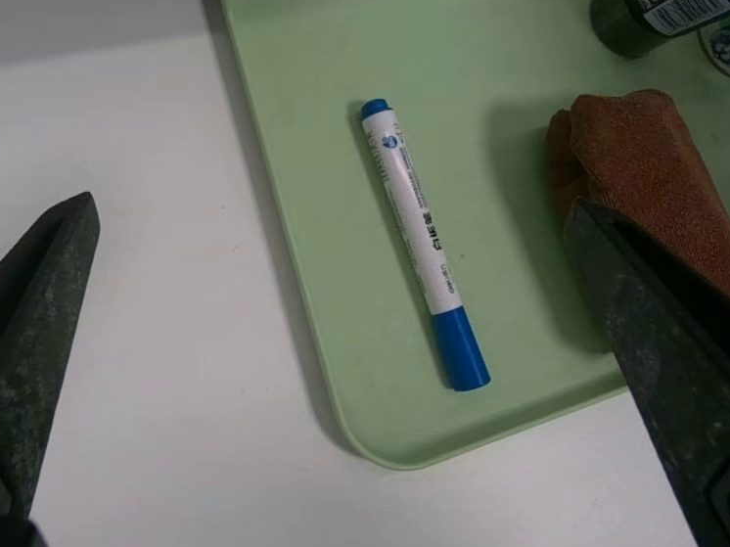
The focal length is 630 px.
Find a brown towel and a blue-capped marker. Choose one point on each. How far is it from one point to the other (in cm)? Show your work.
Brown towel: at (622, 156), depth ≈ 28.5 cm
Blue-capped marker: at (453, 332), depth ≈ 29.3 cm
Gap across the image ≈ 11.1 cm
Depth gap = 29.3 - 28.5 = 0.8 cm
Distance = √(gap across the image² + depth gap²) = √(11.1² + 0.8²) = 11.1 cm
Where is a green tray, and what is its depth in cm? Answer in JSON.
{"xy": [414, 9], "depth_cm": 33.7}
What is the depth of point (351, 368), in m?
0.29
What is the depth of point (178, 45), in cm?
30.6
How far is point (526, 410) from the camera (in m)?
0.31
